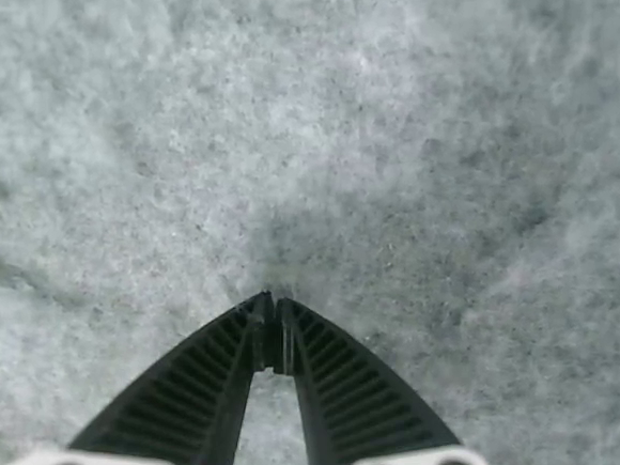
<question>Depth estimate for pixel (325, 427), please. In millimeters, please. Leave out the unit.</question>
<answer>85</answer>
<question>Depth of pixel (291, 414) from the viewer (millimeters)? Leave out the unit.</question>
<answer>130</answer>
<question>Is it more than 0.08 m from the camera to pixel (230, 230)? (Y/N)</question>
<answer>Y</answer>
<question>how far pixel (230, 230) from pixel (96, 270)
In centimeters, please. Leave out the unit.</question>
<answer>3.7</answer>
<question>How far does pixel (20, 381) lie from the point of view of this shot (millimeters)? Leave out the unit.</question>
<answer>130</answer>
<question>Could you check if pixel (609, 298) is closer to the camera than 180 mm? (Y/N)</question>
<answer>Y</answer>
